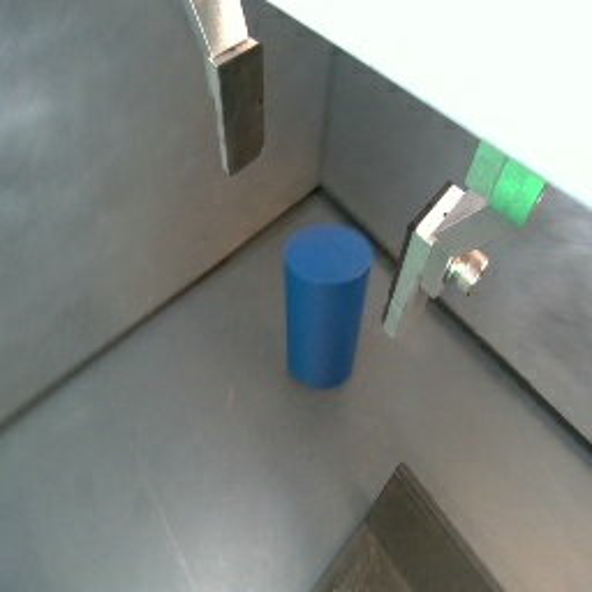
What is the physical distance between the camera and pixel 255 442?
0.267 meters

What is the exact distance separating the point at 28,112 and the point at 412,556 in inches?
13.81

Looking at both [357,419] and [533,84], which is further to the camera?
[357,419]

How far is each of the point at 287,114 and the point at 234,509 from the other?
0.902 feet

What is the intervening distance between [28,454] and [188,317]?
0.139 m

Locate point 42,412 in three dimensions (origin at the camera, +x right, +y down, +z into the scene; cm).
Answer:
(-19.3, 6.7, 28.1)

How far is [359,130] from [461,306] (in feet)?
0.531

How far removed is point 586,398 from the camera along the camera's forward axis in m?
0.253

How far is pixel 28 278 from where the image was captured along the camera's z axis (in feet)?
0.893

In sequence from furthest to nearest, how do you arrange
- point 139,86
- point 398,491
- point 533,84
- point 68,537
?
point 139,86 → point 68,537 → point 398,491 → point 533,84

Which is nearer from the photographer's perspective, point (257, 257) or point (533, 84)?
point (533, 84)

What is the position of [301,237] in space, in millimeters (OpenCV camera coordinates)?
(8, -28, 223)

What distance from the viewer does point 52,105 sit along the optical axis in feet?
0.899

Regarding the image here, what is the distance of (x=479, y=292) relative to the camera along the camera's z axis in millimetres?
294

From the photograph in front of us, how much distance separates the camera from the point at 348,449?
0.863 ft

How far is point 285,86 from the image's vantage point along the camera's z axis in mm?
358

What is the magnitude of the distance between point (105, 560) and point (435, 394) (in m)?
0.249

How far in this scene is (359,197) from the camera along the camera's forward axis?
0.358 m

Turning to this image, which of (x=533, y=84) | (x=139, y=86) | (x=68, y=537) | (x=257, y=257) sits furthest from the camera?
(x=257, y=257)

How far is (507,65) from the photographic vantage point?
0.063m

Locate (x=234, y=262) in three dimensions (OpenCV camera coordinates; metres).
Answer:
(-0.052, -0.026, 0.348)

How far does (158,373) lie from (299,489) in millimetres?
133

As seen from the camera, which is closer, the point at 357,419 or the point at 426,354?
the point at 357,419
